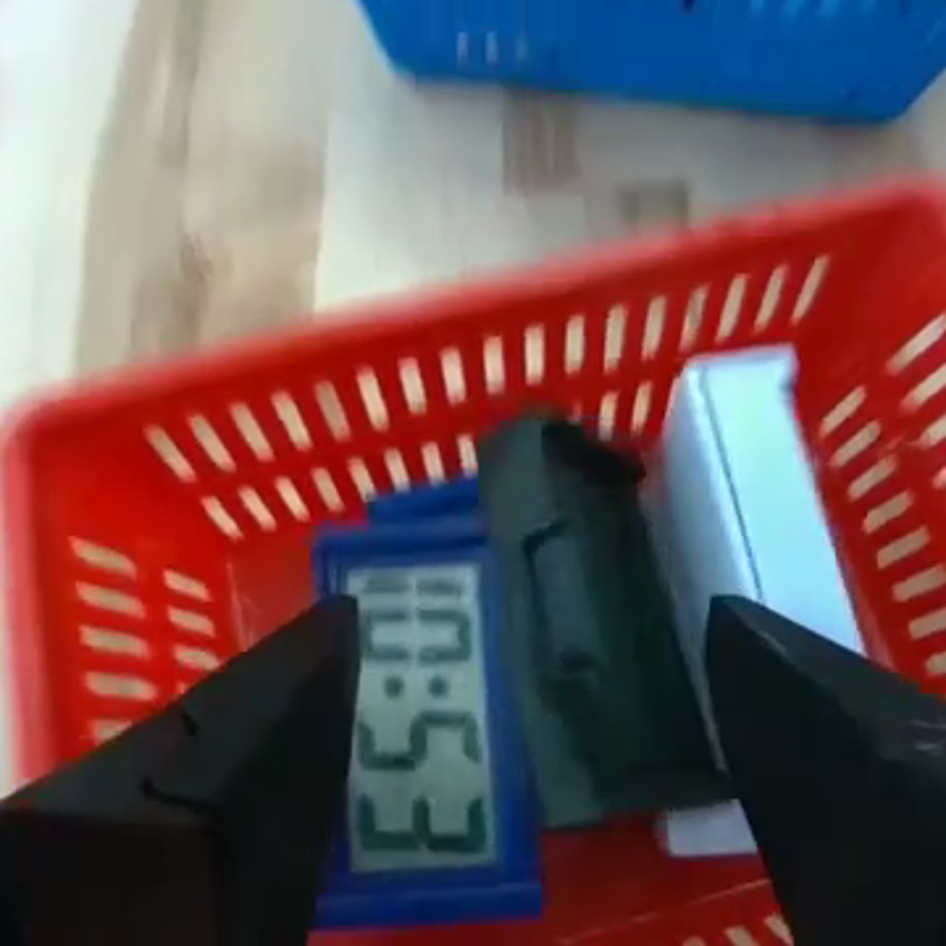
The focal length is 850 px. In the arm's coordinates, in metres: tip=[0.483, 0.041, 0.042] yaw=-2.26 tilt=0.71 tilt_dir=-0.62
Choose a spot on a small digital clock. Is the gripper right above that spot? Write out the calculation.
Small digital clock: at (437, 852)
Spot straight below the gripper: (540, 657)
Gap right in the picture ≈ -0.016 m
Gap up in the picture ≈ -0.028 m
Picture right, in the arm's axes = (cos(yaw), sin(yaw)) = (cos(-2.26), sin(-2.26)) = (-0.636, -0.772)
Picture up, in the arm's axes = (-sin(yaw), cos(yaw)) = (0.772, -0.636)
Move = gap right · picture right + gap up · picture up = -0.016 · (-0.636, -0.772) + (-0.028) · (0.772, -0.636) = (-0.011, 0.030) m
New position = tip + move = (0.483, 0.041) + (-0.011, 0.030) = (0.472, 0.071) m
Length of the move = √((-0.011)² + 0.030²) = 0.032 m
Lined up (within 0.02 m)? 0.032 ≥ 0.02, so no
